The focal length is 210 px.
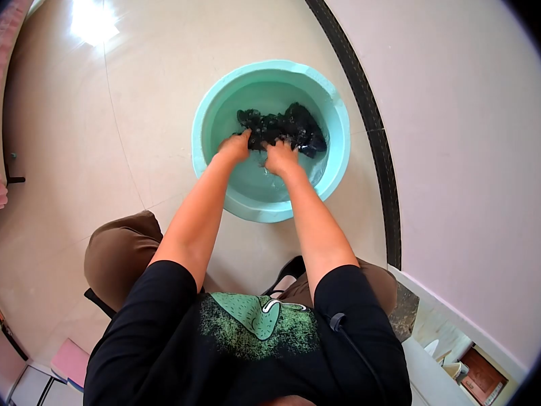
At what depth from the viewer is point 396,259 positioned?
2.370 feet

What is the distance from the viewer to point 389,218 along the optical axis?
719mm

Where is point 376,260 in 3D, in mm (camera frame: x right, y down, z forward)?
(456, 242, 789)

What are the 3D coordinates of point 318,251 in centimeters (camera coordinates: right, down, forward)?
(8.5, 8.4, 35.3)

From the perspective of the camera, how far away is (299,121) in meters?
0.52

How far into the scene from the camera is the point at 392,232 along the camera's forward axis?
715mm

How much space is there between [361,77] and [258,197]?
52.0 centimetres

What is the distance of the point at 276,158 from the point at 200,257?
289 millimetres

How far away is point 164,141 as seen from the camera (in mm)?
560

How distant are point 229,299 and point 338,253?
7.49 inches

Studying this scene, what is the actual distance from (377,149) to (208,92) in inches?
22.48

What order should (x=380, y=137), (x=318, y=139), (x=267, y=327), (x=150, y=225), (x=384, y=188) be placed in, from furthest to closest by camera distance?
(x=384, y=188) → (x=380, y=137) → (x=318, y=139) → (x=150, y=225) → (x=267, y=327)

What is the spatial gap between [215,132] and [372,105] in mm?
505

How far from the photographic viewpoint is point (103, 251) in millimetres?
215

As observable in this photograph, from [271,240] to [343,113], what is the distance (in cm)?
43.6

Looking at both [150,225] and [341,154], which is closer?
[150,225]

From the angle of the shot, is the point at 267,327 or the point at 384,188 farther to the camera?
the point at 384,188

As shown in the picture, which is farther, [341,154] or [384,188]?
[384,188]

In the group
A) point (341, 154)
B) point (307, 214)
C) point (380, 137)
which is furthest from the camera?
point (380, 137)

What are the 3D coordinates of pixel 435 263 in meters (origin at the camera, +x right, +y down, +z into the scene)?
(0.617, 0.219, 0.570)

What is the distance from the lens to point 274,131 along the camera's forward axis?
0.53 m

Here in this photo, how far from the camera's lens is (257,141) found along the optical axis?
52.6 cm

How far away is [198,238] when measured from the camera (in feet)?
1.05
